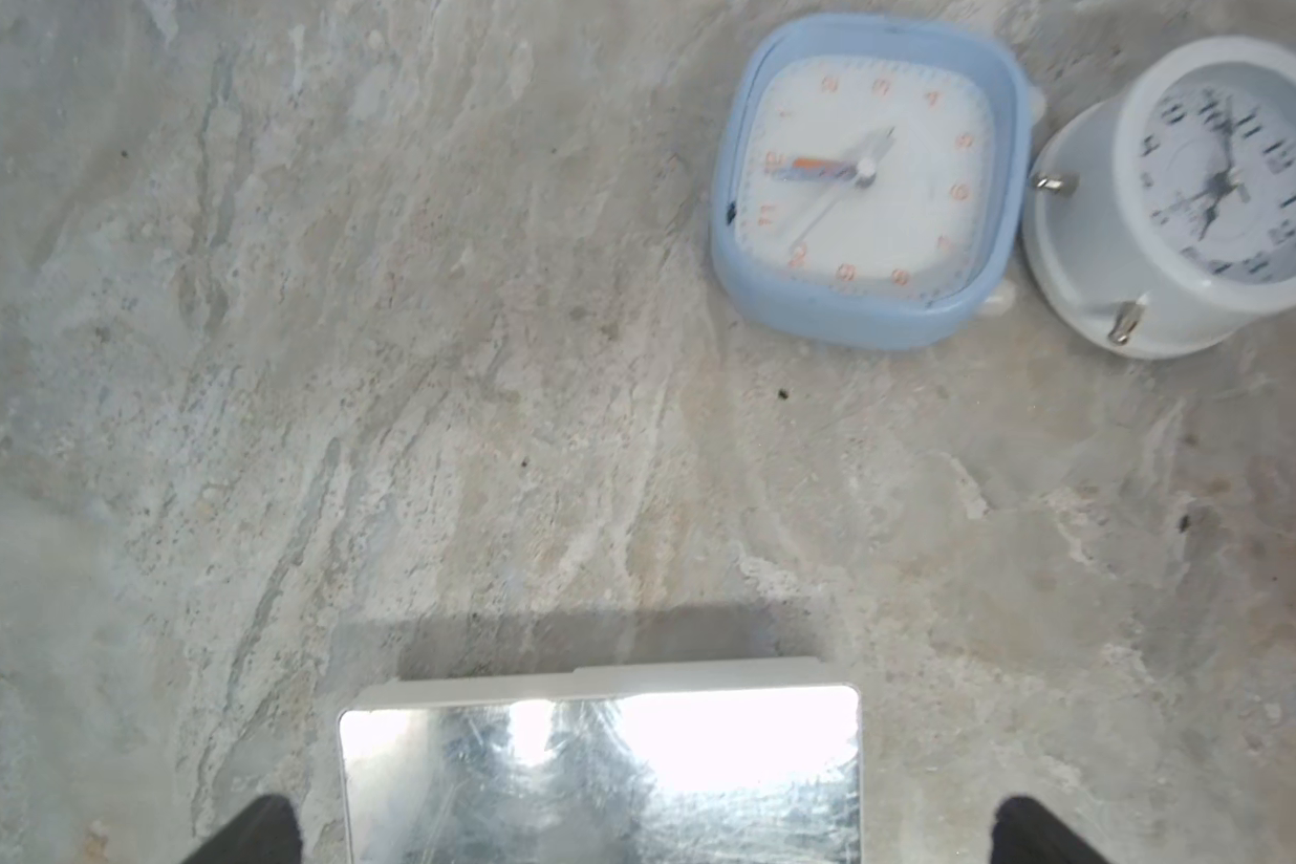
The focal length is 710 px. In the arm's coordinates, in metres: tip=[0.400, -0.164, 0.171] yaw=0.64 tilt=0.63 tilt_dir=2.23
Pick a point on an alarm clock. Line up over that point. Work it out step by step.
Alarm clock: at (873, 162)
Where the gripper would land: (667, 655)
Error right in the picture ≈ 0.065 m
Error up in the picture ≈ 0.142 m
Picture right, in the arm's axes = (cos(yaw), sin(yaw)) = (cos(0.64), sin(0.64)) = (0.802, 0.597)
Picture up, in the arm's axes = (-sin(yaw), cos(yaw)) = (-0.597, 0.802)
Move = error right × picture right + error up × picture up = 0.065 × (0.802, 0.597) + 0.142 × (-0.597, 0.802) = (-0.033, 0.153) m
Goal = tip + move = (0.400, -0.164) + (-0.033, 0.153) = (0.367, -0.011) m
Distance to move = √((-0.033)² + 0.153²) = 0.157 m
Lined up before the move (within 0.02 m)? 0.157 ≥ 0.02, so no
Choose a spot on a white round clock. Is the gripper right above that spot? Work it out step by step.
White round clock: at (1202, 200)
Where the gripper would land: (667, 655)
Error right in the picture ≈ 0.165 m
Error up in the picture ≈ 0.131 m
Picture right, in the arm's axes = (cos(yaw), sin(yaw)) = (cos(0.64), sin(0.64)) = (0.802, 0.597)
Picture up, in the arm's axes = (-sin(yaw), cos(yaw)) = (-0.597, 0.802)
Move = error right × picture right + error up × picture up = 0.165 × (0.802, 0.597) + 0.131 × (-0.597, 0.802) = (0.054, 0.204) m
Goal = tip + move = (0.400, -0.164) + (0.054, 0.204) = (0.454, 0.040) m
Distance to move = √(0.054² + 0.204²) = 0.211 m
Lined up (within 0.02 m)? 0.211 ≥ 0.02, so no
